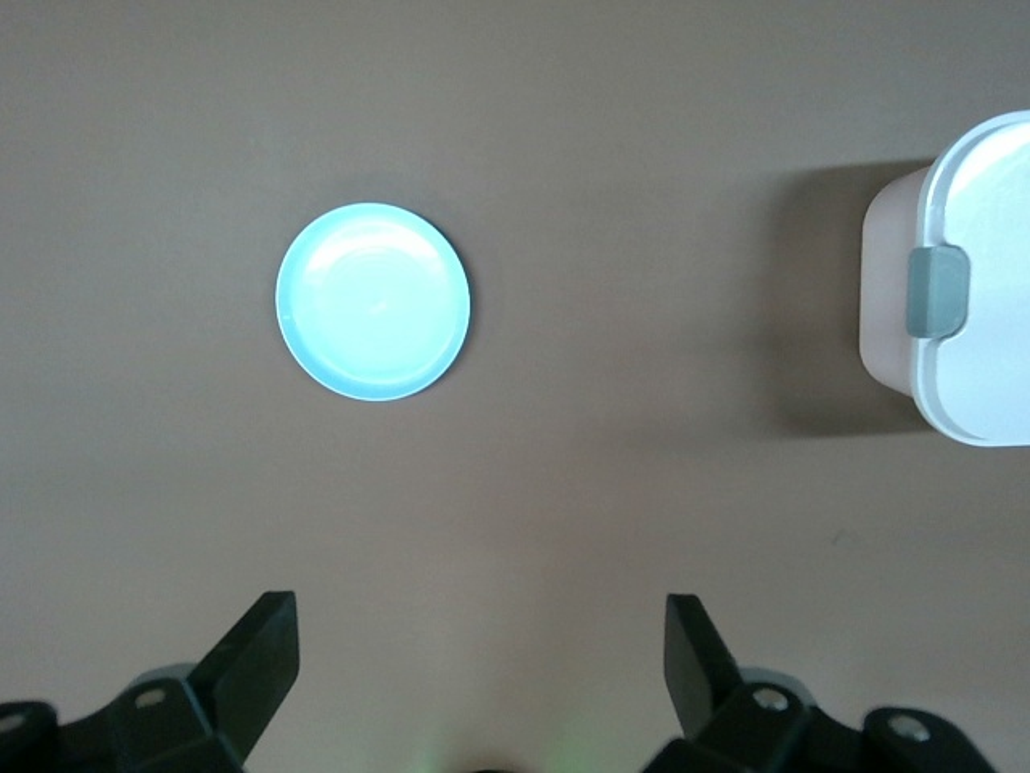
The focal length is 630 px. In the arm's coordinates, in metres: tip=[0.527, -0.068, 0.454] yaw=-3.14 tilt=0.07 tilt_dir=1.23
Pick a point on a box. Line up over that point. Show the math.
Box: at (968, 306)
Where the gripper would land: (520, 387)
Error right in the image ≈ 0.323 m
Error up in the image ≈ 0.076 m
Image right, in the arm's axes = (cos(yaw), sin(yaw)) = (cos(-3.14), sin(-3.14)) = (-1.000, -0.002)
Image up, in the arm's axes = (-sin(yaw), cos(yaw)) = (0.002, -1.000)
Move = error right × image right + error up × image up = 0.323 × (-1.000, -0.002) + 0.076 × (0.002, -1.000) = (-0.323, -0.077) m
New position = tip + move = (0.527, -0.068) + (-0.323, -0.077) = (0.204, -0.145) m
Distance to move = √((-0.323)² + (-0.077)²) = 0.332 m
Already lined up (within 0.02 m)? 0.332 ≥ 0.02, so no
